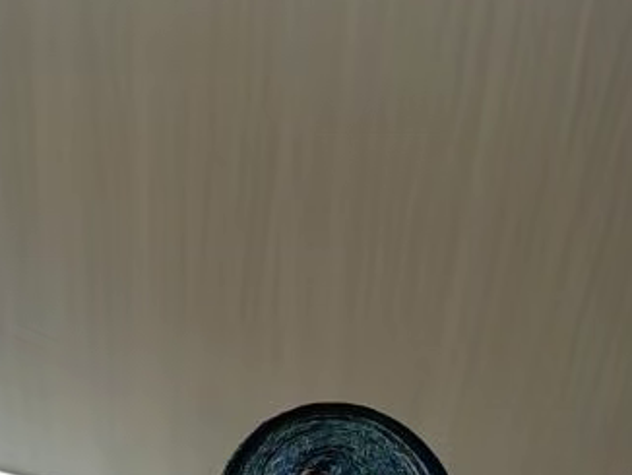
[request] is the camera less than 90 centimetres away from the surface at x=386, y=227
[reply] yes
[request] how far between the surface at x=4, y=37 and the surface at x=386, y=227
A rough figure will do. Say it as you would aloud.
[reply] twenty-seven centimetres
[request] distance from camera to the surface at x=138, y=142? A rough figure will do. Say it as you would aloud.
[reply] forty-eight centimetres
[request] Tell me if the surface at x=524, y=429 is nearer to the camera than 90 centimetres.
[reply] yes
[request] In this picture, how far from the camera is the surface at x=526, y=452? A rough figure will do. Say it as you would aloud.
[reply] forty-seven centimetres
